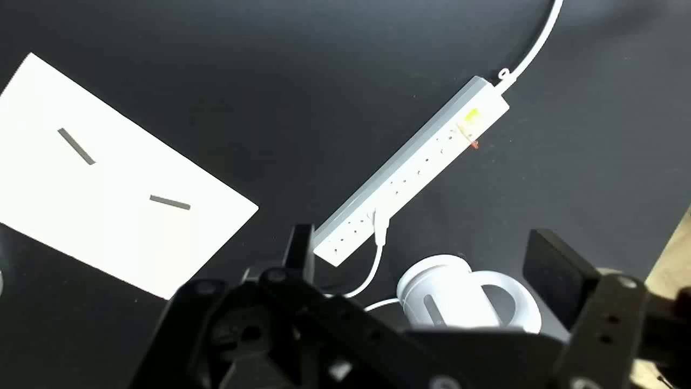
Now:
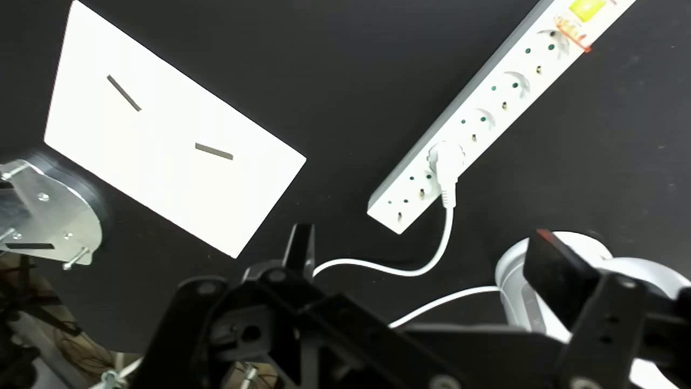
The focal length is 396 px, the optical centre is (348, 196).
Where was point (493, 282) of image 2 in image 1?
[395, 295]
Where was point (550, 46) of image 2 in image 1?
[450, 137]
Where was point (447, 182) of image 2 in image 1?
[380, 226]
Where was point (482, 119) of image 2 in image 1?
[404, 181]
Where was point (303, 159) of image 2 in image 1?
[256, 208]
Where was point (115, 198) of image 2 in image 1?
[24, 249]
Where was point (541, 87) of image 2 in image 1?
[445, 163]
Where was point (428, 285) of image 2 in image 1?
hidden
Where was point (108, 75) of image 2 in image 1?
[60, 128]
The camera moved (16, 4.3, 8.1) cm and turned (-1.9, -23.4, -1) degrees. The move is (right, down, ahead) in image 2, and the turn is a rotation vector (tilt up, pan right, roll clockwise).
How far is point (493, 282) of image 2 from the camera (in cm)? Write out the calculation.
Match in image 1: (395, 295)
Lens distortion: small
Without the rotation = (395, 295) rotated by (1.9, 23.4, 1) degrees = (575, 297)
Disparity in x = 575 - 493 = 82 px
Pixels from centre = 575 - 348 = 227 px
Depth = (focal length * move right - pixels from centre * move ahead) / disparity = (396 * 16 - 227 * 8.1) / 82 = (6336 - 1838.7) / 82 = 4497.3 / 82 = 54.8 cm
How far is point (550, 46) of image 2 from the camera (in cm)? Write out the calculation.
Match in image 1: (450, 137)
Lens distortion: small
Without the rotation = (450, 137) rotated by (1.9, 23.4, 1) degrees = (659, 112)
Disparity in x = 659 - 550 = 109 px
Pixels from centre = 659 - 348 = 311 px
Depth = (focal length * move right - pixels from centre * move ahead) / disparity = (396 * 16 - 311 * 8.1) / 109 = (6336 - 2519.1) / 109 = 3816.9 / 109 = 35.0 cm
